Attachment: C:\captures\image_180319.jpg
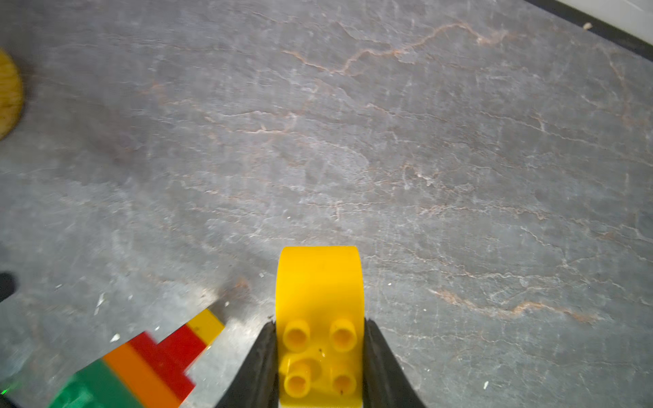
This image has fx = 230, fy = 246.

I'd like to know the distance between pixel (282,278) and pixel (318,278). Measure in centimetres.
1.3

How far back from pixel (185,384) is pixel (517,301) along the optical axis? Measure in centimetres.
6.2

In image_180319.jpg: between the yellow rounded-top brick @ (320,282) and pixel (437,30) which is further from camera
pixel (437,30)

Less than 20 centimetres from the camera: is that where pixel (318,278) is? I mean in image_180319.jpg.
Yes

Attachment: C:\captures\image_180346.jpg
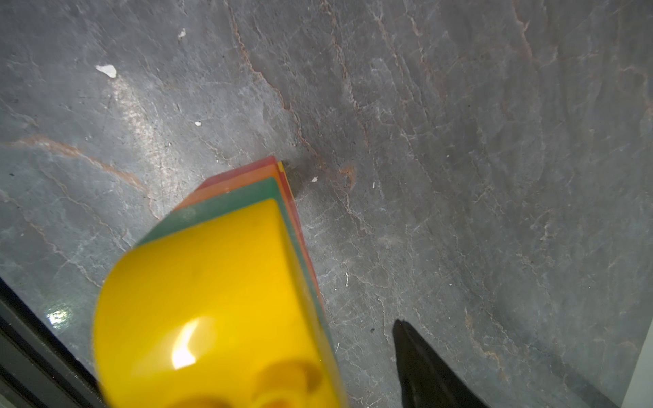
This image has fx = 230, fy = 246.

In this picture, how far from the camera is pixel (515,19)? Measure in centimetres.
17.8

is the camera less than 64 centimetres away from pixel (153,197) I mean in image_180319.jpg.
Yes

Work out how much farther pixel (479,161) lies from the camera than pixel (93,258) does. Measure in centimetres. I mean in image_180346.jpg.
3.6

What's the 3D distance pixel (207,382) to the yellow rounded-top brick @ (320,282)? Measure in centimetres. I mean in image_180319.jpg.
28.8

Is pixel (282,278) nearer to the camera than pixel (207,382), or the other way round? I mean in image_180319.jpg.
pixel (282,278)

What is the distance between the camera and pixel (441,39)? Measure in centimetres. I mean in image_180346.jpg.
17.2

